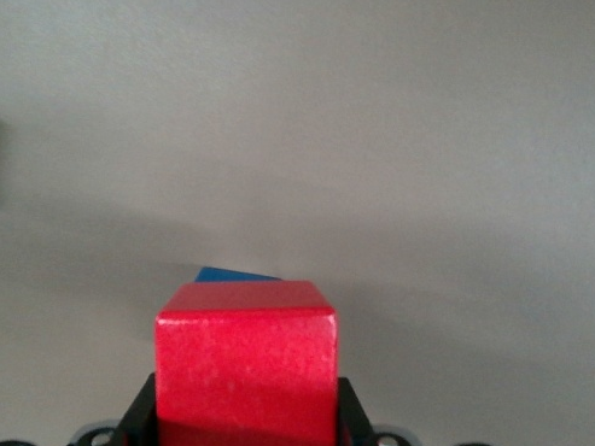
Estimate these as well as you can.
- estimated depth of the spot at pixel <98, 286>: 0.277m.
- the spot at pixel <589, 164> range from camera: 0.267m.
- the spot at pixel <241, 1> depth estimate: 0.250m.
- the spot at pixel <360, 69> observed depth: 0.257m.
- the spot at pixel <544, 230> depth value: 0.274m.
